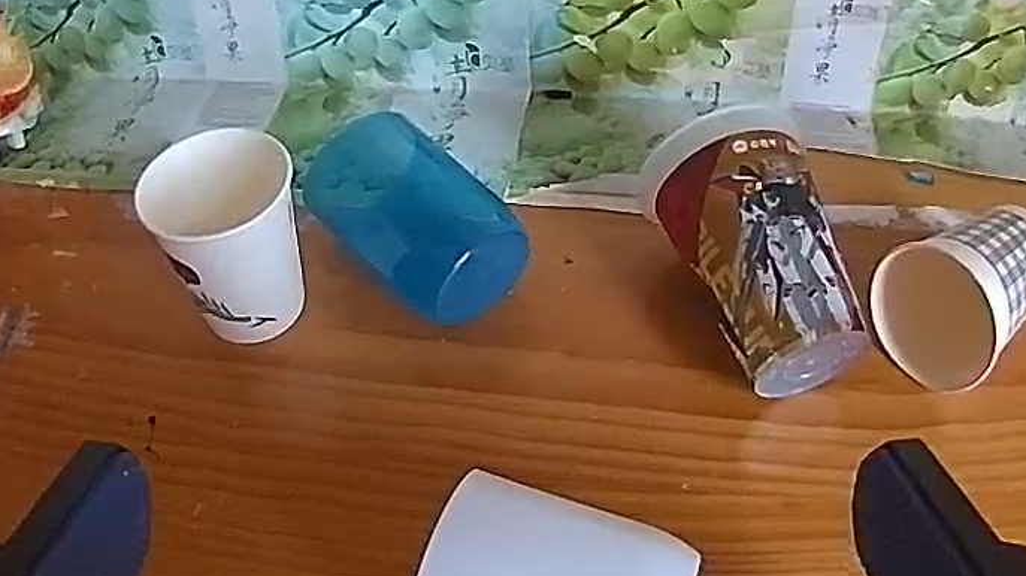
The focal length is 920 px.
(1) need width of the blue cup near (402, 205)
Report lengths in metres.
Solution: 0.065 metres
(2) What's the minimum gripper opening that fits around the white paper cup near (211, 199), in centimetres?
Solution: 5.9 centimetres
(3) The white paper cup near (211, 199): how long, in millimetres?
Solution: 100 millimetres
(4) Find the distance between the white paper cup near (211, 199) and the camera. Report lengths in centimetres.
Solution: 40.7 centimetres
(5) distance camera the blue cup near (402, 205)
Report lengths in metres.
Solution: 0.420 metres
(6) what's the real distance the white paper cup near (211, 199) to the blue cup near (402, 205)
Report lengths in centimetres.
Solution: 8.8 centimetres
